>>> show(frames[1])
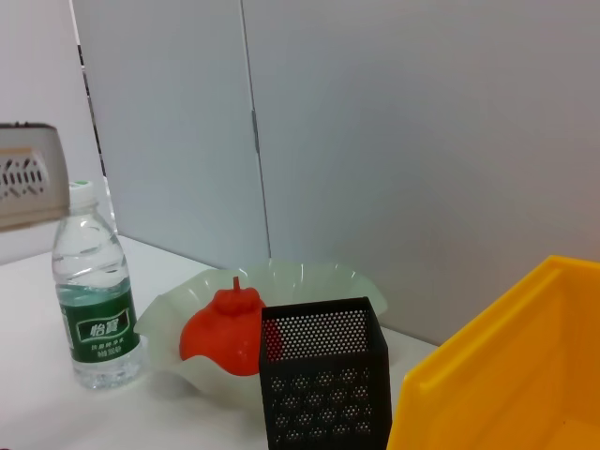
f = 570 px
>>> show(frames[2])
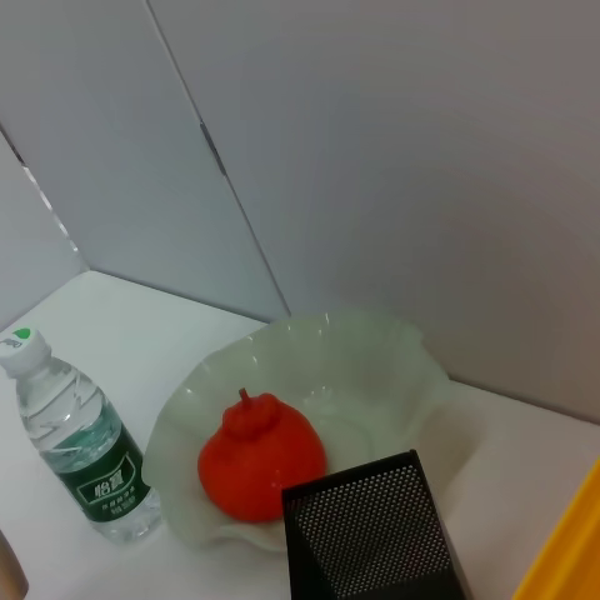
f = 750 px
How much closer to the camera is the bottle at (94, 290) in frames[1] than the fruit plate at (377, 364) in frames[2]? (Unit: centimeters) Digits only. 8.5
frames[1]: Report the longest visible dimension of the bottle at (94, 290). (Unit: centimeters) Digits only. 17.7
